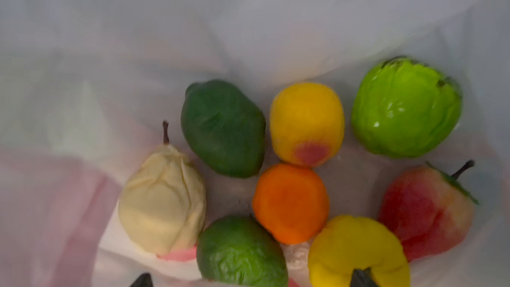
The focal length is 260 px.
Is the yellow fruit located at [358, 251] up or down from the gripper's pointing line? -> Down.
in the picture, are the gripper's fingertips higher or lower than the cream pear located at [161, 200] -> Lower.
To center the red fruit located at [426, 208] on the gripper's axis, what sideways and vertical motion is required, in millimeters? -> 135mm to the right, 43mm down.
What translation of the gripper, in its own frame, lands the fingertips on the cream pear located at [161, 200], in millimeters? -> 64mm to the left, 41mm down, 93mm forward.
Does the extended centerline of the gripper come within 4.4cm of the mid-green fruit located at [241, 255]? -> Nope.
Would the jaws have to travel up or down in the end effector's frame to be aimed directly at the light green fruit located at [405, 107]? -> Up.
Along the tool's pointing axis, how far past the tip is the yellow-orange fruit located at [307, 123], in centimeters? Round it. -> 12cm.
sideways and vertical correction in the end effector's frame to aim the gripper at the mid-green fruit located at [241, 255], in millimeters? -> 4mm to the left, 73mm down.
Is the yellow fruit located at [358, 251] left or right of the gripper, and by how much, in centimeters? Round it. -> 8cm to the right.
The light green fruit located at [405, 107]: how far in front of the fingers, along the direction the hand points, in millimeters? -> 112mm.
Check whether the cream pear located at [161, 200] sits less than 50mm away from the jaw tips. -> Nope.
